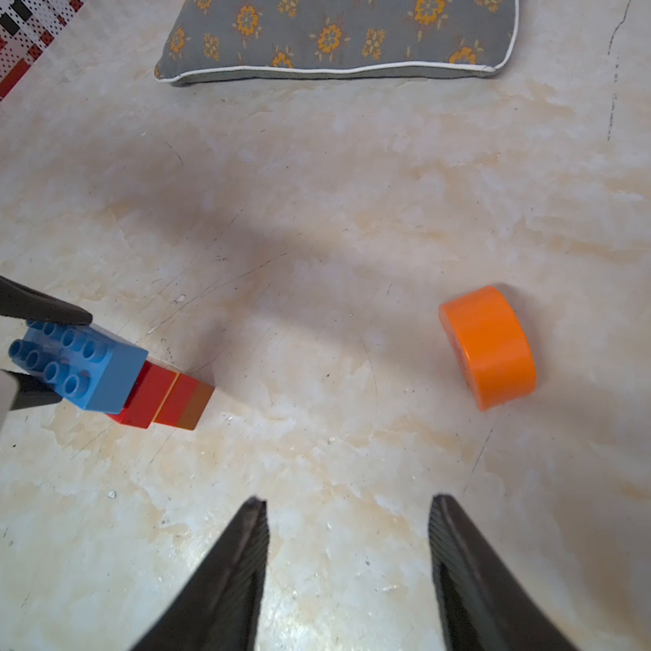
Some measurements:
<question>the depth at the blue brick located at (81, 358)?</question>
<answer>0.168 m</answer>
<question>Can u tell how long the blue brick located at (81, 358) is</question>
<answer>0.058 m</answer>
